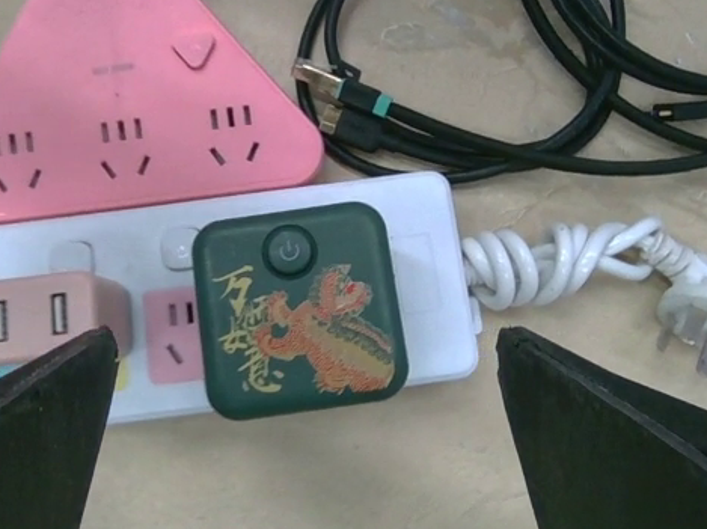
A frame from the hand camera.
### A scanner reads this picture one horizontal line at a time, beginning with the bottom line. Which of the pink triangular power strip at (131, 115) or the dark green cube adapter does it reach first?
(a) the pink triangular power strip
(b) the dark green cube adapter
b

### Would shoving the socket strip at (131, 243) rightward bring it closer to the middle of the picture?
(a) no
(b) yes
b

### With a dark bar growing down from the image's top, would the socket strip at (131, 243) stay uncovered longer than the pink triangular power strip at (131, 115)?
(a) yes
(b) no
a

### Say someone nudges the socket strip at (131, 243) straight toward the middle of the picture. Would it slide right or left?
(a) right
(b) left
a

### If this image were projected onto a thin screen and watched from in front of the screen, would the pink triangular power strip at (131, 115) appear to the left or right of the dark green cube adapter?
(a) left
(b) right
a

### Name the side of the pink triangular power strip at (131, 115) where the dark green cube adapter isn't, left or right.
(a) left
(b) right
a

